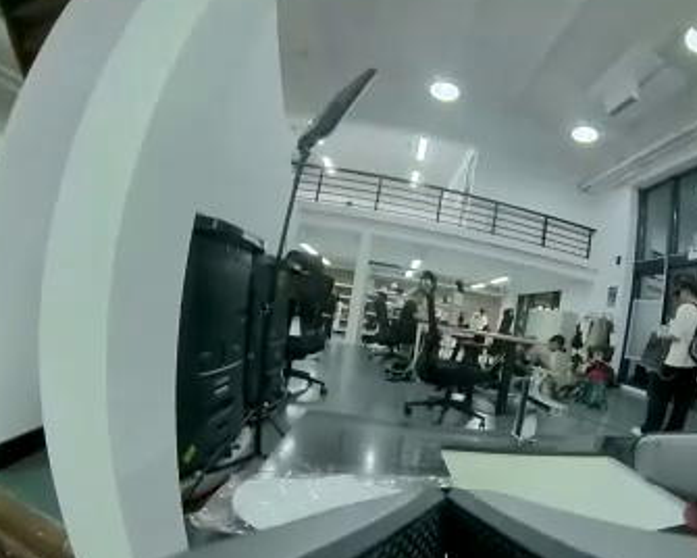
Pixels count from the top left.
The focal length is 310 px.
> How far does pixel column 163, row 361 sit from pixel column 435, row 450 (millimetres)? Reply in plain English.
I'd say 633mm.
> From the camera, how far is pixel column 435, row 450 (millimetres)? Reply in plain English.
499mm or so.
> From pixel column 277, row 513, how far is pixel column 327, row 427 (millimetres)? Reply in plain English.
Straight line: 308mm.
